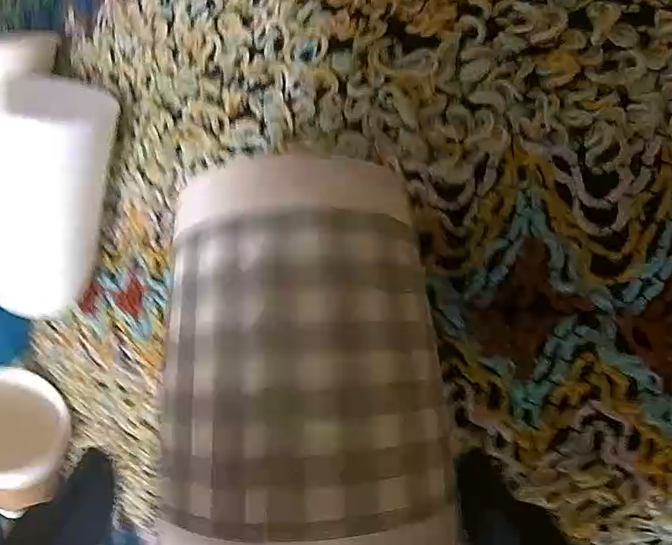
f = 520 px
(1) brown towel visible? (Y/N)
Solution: N.
(2) At what distance from the camera does the point at 179,473 appear?
Solution: Approx. 8 centimeters.
(3) Any grey checked paper cup in view? (Y/N)
Solution: Y.
